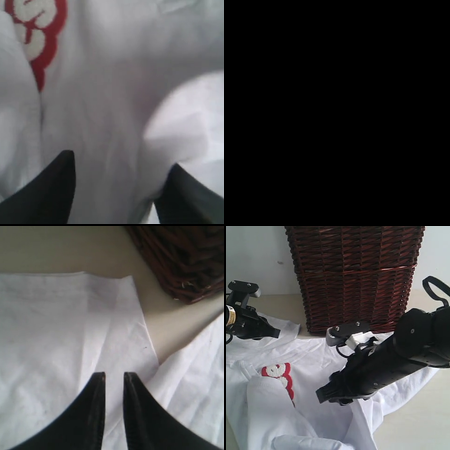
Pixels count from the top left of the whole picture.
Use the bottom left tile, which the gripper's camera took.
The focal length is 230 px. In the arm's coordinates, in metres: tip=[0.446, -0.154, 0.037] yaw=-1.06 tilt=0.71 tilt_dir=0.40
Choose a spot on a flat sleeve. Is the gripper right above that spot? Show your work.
Flat sleeve: at (35, 318)
Spot straight below the gripper: (108, 396)
Offset right in the picture ~ -0.062 m
Offset up in the picture ~ 0.062 m
Picture right, in the arm's axes = (cos(yaw), sin(yaw)) = (cos(-1.06), sin(-1.06)) = (0.489, -0.872)
Picture up, in the arm's axes = (-sin(yaw), cos(yaw)) = (0.872, 0.489)
Move = offset right * picture right + offset up * picture up = -0.062 * (0.489, -0.872) + 0.062 * (0.872, 0.489) = (0.024, 0.084) m
New position = tip + move = (0.446, -0.154) + (0.024, 0.084) = (0.470, -0.070) m
Distance to move = sqrt(0.024**2 + 0.084**2) = 0.087 m
Lined up (within 0.02 m)? 0.087 >= 0.02, so no
